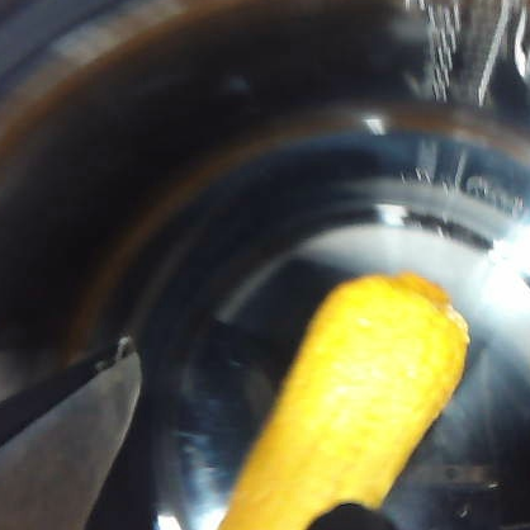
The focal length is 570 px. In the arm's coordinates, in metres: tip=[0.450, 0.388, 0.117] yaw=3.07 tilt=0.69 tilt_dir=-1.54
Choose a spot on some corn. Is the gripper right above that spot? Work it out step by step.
Corn: pixel (356, 400)
Going straight down, the gripper lands at: (343, 359)
Offset right in the picture: about 0.004 m
Offset up in the picture: about -0.010 m
Picture right, in the arm's axes = (cos(yaw), sin(yaw)) = (cos(3.07), sin(3.07)) = (-0.997, 0.072)
Picture up, in the arm's axes = (-sin(yaw), cos(yaw)) = (-0.072, -0.997)
Move = offset right * picture right + offset up * picture up = 0.004 * (-0.997, 0.072) + (-0.010) * (-0.072, -0.997) = (-0.003, 0.010) m
Target = tip + move = (0.450, 0.388) + (-0.003, 0.010) = (0.447, 0.398) m
Distance to move = sqrt((-0.003)^2 + 0.010^2) = 0.010 m
Lined up (within 0.02 m)? 0.010 < 0.02, so yes
